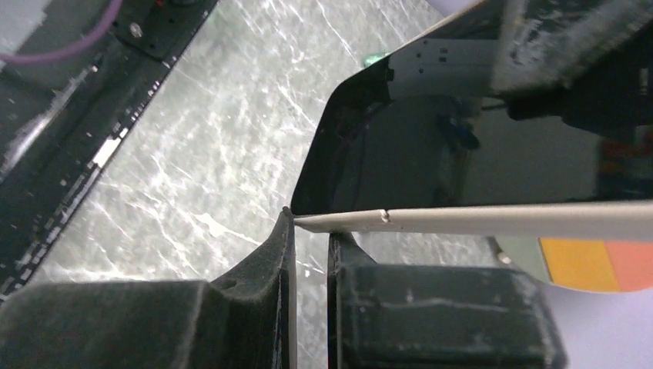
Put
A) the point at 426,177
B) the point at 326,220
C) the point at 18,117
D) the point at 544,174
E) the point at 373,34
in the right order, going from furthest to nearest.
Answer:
the point at 373,34 → the point at 18,117 → the point at 326,220 → the point at 426,177 → the point at 544,174

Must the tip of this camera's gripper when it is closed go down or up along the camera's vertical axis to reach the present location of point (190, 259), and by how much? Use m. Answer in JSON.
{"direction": "down", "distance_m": 0.066}

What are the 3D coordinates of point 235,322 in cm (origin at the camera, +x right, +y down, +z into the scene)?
(-1.1, 1.6, 3.8)

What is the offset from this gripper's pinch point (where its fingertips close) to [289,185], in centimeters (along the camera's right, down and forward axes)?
(-4.9, -1.5, 28.3)

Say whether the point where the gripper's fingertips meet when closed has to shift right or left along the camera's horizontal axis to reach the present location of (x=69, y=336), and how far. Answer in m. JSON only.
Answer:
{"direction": "left", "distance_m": 0.018}

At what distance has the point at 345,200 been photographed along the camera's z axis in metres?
0.105

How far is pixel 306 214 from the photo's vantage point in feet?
0.393

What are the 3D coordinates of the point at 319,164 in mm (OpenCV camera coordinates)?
(-5, -7, 128)

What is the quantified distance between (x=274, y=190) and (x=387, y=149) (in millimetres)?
334

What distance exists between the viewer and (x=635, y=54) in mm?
62

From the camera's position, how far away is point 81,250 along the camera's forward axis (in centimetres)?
32.8

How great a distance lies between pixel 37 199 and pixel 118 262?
3.72 inches

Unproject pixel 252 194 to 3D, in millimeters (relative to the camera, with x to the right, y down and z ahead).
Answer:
(-98, 15, 409)

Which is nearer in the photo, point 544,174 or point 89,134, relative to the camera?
point 544,174

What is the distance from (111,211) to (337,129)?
317 millimetres

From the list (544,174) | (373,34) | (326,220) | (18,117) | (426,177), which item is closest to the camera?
(544,174)

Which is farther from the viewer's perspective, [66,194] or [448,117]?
[66,194]

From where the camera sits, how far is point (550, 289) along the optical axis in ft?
1.984

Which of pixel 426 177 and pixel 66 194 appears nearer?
pixel 426 177

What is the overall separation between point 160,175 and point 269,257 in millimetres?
324

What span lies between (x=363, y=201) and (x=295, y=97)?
15.00 inches

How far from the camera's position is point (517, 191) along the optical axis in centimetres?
6.6

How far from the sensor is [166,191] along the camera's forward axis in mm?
369

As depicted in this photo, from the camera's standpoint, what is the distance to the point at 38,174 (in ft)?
1.049

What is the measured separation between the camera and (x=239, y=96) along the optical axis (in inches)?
16.56

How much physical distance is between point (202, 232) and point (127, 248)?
2.96 inches

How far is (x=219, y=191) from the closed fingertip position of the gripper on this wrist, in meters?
0.275
